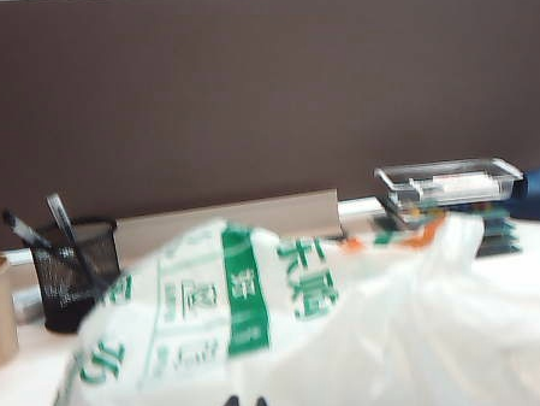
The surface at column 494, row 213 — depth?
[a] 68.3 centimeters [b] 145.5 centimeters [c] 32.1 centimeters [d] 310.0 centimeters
[a] 68.3 centimeters
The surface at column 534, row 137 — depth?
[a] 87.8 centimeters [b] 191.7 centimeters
[a] 87.8 centimeters
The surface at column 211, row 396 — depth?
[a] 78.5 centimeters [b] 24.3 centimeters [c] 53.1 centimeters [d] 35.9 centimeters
[b] 24.3 centimeters
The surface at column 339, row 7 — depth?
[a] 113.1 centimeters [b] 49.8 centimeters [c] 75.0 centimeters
[c] 75.0 centimeters
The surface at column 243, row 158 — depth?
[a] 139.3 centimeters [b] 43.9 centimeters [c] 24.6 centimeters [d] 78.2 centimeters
[d] 78.2 centimeters
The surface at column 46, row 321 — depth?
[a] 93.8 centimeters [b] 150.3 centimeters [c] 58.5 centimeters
[c] 58.5 centimeters
